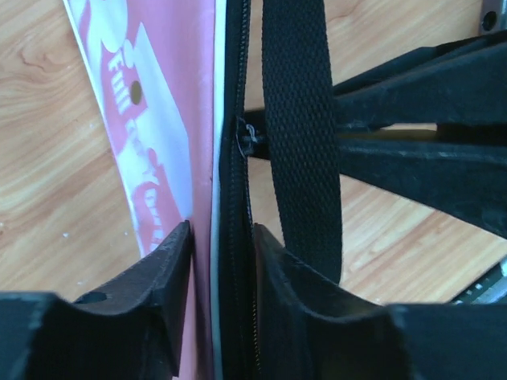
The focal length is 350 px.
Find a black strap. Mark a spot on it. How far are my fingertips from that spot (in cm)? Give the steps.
Where the fingertips would meet: pixel (222, 231), depth ≈ 14.9 cm
Black strap: pixel (296, 59), depth ≈ 9.5 cm
Forward = object depth - fingertip depth = 9.5 - 14.9 = -5.4 cm
Right of the fingertips ≈ 2.1 cm
Down from the fingertips ≈ -5.3 cm
Distance = √(forward² + right² + down²) = √((-5.4)² + 2.1² + (-5.3)²) = 7.9 cm
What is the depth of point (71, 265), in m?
0.275
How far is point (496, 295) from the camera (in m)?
0.296
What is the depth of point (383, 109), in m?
0.086
